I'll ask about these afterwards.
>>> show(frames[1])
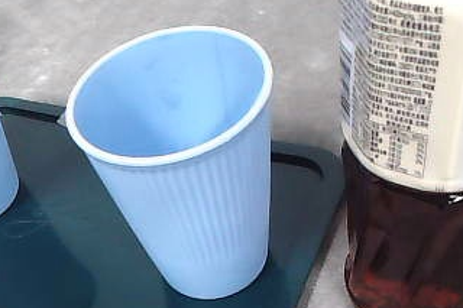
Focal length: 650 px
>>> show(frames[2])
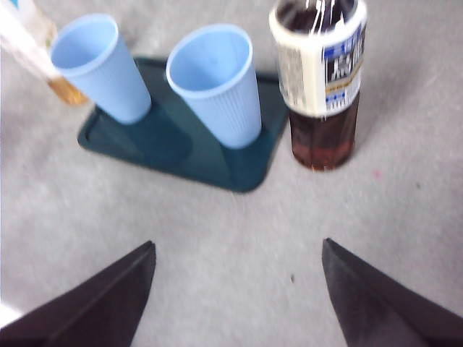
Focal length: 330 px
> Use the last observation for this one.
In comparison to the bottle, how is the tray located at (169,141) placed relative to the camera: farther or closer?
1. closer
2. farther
2
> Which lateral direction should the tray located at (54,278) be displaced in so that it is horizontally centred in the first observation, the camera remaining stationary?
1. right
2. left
1
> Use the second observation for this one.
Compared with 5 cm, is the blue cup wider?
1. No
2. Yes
2
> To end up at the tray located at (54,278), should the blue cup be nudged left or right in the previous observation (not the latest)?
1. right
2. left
2
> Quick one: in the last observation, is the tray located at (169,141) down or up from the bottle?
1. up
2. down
2
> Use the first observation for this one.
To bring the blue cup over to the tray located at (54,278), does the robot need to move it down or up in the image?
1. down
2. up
1
